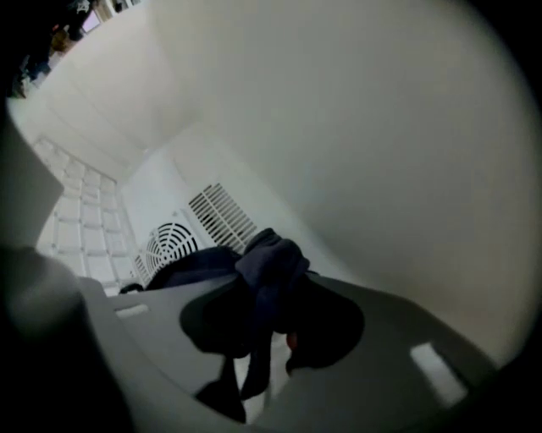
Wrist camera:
- Give me the depth of the dark blue cloth near (263, 271). (in cm) Just the number.
= 8.9
- I'd like the distance from the camera to the spot at (305, 231). (in cm) Just the number.
= 11.8
- Which object, the spot at (171, 145) or the spot at (190, 204), has more distance to the camera?
= spot at (171, 145)
- Does the spot at (186, 109) lie beyond 31 centimeters of the camera? Reply YES or NO.
= NO.
- delta depth the spot at (162, 164) vs the spot at (228, 282) in cm? Just the number.
= 7.0
- distance camera the spot at (198, 188)
(in cm) Just the number.
= 13.7
